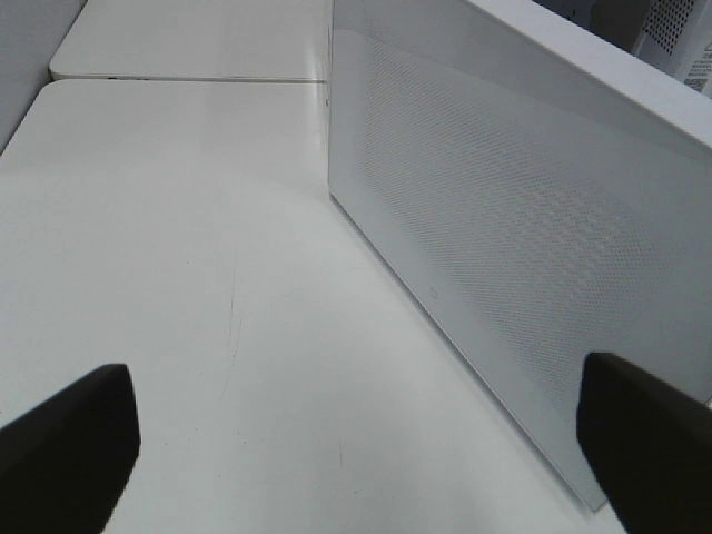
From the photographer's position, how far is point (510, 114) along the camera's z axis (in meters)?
0.292

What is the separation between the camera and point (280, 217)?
530 millimetres

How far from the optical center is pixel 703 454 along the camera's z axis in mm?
82

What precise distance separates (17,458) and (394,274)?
1.362 feet

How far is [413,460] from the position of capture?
1.242 feet

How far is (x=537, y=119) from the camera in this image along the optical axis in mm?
278

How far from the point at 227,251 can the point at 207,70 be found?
312 mm

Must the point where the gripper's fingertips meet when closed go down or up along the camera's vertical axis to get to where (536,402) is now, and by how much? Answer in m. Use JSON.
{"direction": "down", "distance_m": 0.073}

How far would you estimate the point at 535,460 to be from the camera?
0.382 meters

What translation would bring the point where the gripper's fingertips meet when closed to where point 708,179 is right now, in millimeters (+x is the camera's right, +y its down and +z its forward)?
(137, -56, 93)

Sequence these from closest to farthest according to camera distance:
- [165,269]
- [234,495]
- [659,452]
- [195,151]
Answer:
[659,452], [234,495], [165,269], [195,151]

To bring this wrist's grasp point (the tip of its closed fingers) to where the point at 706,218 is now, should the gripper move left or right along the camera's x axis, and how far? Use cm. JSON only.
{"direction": "right", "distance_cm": 14.0}

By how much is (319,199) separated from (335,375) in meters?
0.196

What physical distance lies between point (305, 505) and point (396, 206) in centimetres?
22.3

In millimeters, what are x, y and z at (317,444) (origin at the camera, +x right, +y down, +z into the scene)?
(-25, 140, 383)

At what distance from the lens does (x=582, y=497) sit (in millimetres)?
360

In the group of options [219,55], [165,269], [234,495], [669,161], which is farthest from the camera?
[219,55]

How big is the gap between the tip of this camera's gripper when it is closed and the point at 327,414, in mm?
293

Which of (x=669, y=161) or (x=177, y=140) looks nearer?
(x=669, y=161)

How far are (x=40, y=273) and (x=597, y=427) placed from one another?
0.481 metres

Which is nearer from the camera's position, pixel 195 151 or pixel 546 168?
pixel 546 168

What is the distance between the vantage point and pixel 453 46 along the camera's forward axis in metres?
0.313

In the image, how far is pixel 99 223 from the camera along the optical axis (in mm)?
516

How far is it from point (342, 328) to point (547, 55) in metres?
0.265

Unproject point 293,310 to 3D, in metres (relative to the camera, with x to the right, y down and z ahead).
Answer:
(-0.051, 0.057, 0.458)

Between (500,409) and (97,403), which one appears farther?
(500,409)

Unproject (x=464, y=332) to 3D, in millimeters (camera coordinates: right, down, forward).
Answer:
(83, 67, 413)
